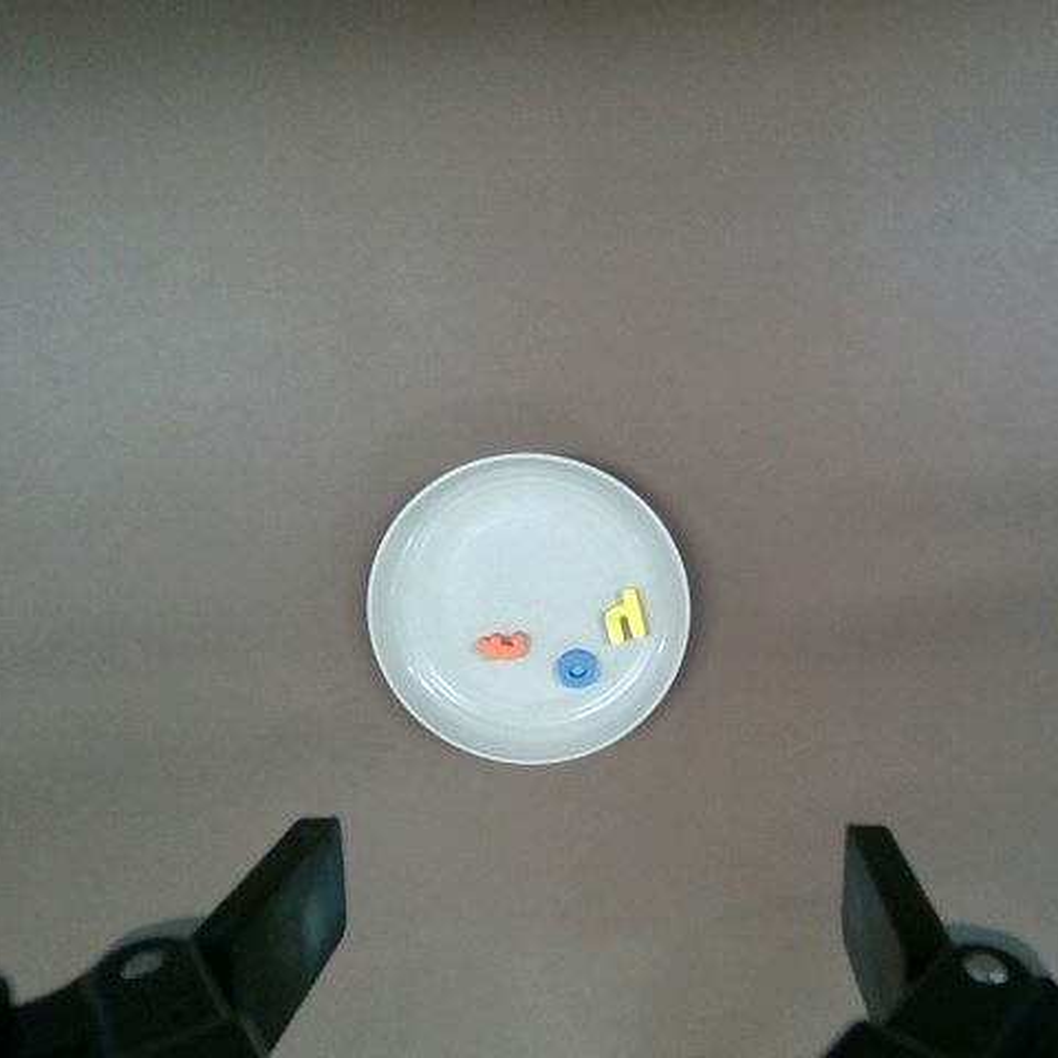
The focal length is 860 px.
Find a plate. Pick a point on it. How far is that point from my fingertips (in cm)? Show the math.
Where the fingertips would meet: at (601, 843), depth ≈ 16.4 cm
Plate: at (527, 585), depth ≈ 54.3 cm
Forward = object depth − fingertip depth = 54.3 − 16.4 = 37.9 cm
Right of the fingertips ≈ -7.2 cm
Down from the fingertips ≈ -2.6 cm
Distance = √(forward² + right² + down²) = √(37.9² + (-7.2)² + (-2.6)²) = 38.7 cm
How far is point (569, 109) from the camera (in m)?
0.497
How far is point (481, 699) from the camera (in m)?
0.555
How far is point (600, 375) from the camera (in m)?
0.525
